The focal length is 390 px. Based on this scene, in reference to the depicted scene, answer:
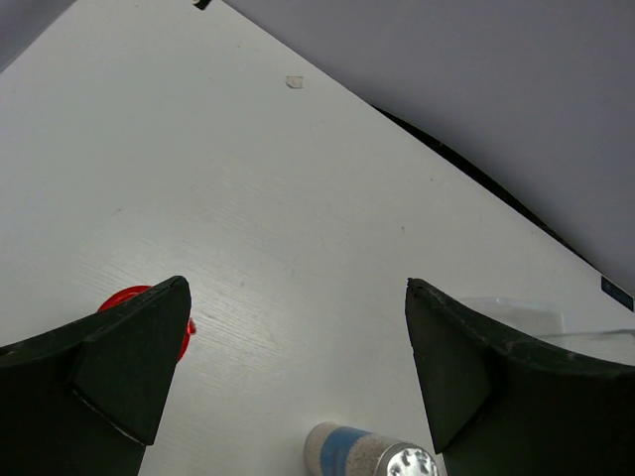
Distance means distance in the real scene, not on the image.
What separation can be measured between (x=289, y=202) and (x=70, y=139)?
25.3cm

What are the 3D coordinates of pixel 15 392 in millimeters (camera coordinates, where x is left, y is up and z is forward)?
(48, -25, 63)

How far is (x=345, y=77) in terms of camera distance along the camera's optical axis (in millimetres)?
614

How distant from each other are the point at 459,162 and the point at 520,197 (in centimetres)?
14.3

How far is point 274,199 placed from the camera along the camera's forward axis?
496 mm

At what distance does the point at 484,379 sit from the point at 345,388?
0.42 metres

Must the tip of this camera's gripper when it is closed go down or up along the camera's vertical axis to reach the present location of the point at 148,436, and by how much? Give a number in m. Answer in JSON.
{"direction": "down", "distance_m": 0.041}

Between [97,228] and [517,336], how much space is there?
409 mm

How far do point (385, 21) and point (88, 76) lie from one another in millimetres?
379

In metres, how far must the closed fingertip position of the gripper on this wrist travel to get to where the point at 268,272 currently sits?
0.32

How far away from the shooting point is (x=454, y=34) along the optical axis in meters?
0.51

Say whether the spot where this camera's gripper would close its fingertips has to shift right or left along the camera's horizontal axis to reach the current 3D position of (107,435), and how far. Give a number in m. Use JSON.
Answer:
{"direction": "left", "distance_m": 0.043}

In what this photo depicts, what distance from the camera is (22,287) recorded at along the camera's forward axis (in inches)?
13.98

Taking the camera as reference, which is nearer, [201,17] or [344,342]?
[344,342]

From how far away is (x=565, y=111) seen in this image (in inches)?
21.74

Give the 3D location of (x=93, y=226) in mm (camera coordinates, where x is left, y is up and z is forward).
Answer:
(221, 16, 396)

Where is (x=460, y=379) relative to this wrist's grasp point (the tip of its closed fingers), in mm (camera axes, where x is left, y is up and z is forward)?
(-42, -16, -56)

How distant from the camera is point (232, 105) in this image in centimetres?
50.6

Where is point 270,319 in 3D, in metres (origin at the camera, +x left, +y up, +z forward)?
(0.046, -0.090, 0.451)

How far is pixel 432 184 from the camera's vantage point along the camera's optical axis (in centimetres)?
63.0

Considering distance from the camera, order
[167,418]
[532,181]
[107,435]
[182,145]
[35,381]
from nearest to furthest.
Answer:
[35,381], [107,435], [167,418], [182,145], [532,181]

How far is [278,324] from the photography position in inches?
17.84

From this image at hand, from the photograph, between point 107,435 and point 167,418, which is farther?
point 167,418

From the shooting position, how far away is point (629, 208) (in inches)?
25.59

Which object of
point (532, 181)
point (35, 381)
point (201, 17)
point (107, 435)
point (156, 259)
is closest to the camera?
point (35, 381)

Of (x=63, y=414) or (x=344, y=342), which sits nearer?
(x=63, y=414)

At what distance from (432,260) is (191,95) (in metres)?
0.41
